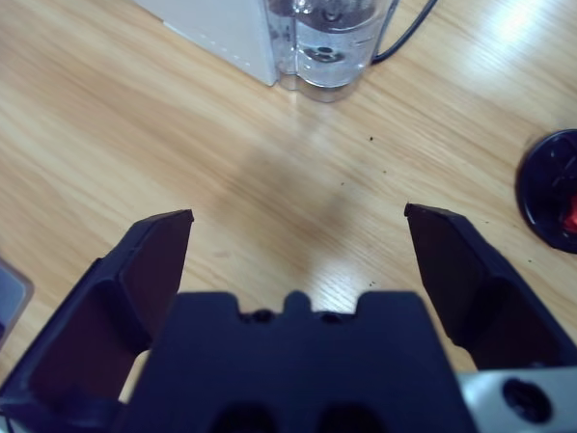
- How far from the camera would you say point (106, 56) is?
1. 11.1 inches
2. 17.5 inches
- 1. 11.1 inches
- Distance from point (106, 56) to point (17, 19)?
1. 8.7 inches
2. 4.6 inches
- 2. 4.6 inches
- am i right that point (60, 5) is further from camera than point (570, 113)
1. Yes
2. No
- 1. Yes
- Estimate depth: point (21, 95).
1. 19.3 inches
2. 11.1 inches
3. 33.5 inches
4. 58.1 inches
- 2. 11.1 inches
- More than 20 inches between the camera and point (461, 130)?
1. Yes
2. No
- 2. No
